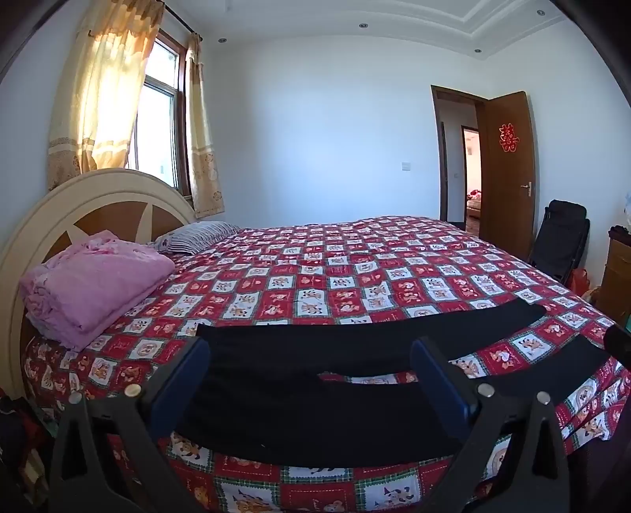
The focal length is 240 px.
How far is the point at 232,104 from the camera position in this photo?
207.9 centimetres

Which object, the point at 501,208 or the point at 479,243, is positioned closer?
the point at 479,243

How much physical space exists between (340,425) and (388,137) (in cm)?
263.6

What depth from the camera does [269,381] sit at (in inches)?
13.87

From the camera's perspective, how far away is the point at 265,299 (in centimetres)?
66.6

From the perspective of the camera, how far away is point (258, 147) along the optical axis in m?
2.270

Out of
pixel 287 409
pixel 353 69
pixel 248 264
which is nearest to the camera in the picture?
pixel 287 409

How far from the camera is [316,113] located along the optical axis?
213.1 cm

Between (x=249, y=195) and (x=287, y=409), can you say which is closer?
(x=287, y=409)

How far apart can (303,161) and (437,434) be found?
249.8 centimetres

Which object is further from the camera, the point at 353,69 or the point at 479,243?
the point at 353,69

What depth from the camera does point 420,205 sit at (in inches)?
95.89

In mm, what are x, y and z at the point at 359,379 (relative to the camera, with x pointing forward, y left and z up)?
(365, -86, -183)

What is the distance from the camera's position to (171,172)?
1670 mm

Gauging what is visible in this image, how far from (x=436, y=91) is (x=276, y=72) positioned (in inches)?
72.04

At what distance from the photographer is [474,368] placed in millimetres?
328

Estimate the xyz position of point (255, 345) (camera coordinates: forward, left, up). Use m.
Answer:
(0.455, 0.104, -0.152)

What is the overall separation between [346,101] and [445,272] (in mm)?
2235

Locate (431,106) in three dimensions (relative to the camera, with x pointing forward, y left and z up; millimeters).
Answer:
(2008, -1394, 1838)

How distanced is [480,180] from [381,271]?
15.178ft

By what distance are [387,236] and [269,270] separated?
67.6 centimetres

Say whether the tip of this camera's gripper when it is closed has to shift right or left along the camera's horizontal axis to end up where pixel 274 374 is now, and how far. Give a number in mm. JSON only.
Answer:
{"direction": "left", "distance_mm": 54}

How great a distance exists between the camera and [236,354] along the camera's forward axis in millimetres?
420

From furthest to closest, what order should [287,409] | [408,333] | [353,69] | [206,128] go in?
[353,69], [206,128], [408,333], [287,409]

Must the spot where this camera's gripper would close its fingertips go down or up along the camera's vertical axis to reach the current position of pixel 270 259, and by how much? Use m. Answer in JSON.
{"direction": "up", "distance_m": 0.074}

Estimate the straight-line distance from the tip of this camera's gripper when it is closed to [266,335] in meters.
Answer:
0.384

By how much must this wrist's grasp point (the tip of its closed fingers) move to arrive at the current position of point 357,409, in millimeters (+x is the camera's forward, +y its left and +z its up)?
(170, -71, -166)
